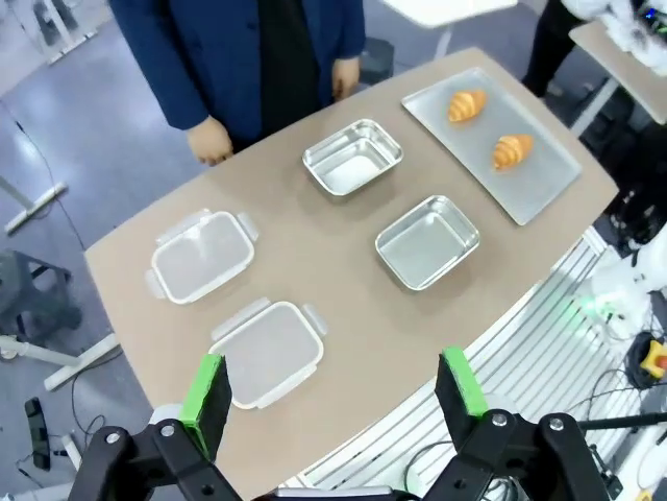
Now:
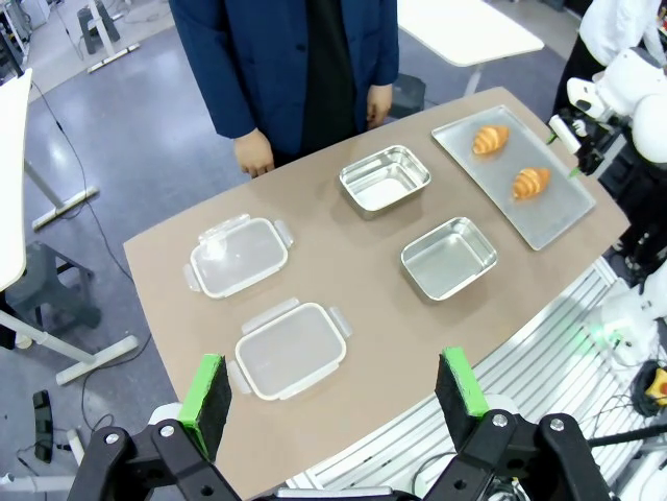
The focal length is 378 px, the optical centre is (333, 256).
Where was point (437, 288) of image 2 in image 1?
[416, 276]
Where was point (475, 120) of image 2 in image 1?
[449, 85]
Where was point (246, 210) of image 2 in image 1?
[206, 204]
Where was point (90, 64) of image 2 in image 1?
[49, 56]
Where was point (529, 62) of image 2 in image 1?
[502, 18]
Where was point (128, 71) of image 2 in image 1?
[89, 58]
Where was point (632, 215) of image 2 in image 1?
[616, 172]
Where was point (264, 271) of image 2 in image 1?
[230, 271]
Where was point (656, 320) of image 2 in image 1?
[649, 293]
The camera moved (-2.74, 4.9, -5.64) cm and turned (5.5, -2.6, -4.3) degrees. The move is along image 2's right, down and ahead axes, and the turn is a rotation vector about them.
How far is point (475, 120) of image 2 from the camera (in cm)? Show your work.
Match in image 1: (449, 85)
Lens distortion: too large to triangulate
Estimated depth ≈ 97.8 cm
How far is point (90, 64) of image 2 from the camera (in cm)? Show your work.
Match in image 1: (49, 56)
Lens distortion: too large to triangulate
Estimated depth ≈ 248.6 cm
